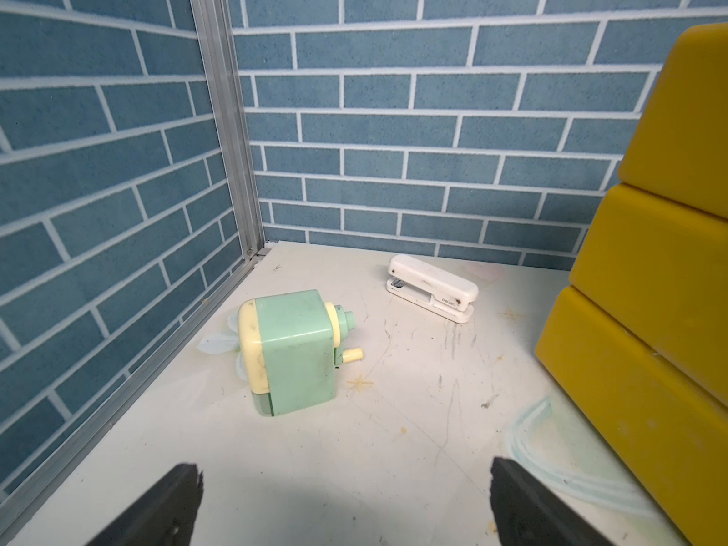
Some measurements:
If I'm looking through this camera, how far away is the drawers located at (672, 284)? -> Roughly 7.4 in.
From this vantage point, how far off is point (604, 122)? -> Roughly 15.4 in.
Guess how far point (260, 144) is from the lens. -> Roughly 18.8 in.
